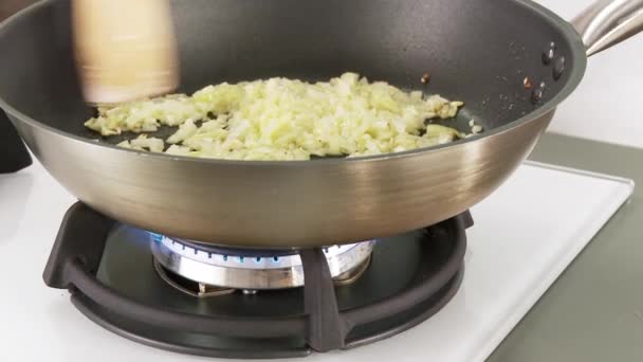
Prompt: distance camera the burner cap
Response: ~754 millimeters

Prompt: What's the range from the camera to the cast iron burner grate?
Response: ~757 millimeters

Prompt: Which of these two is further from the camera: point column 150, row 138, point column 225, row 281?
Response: point column 150, row 138

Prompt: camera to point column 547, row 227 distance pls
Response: ~860 millimeters

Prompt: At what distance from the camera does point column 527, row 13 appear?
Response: ~869 millimeters

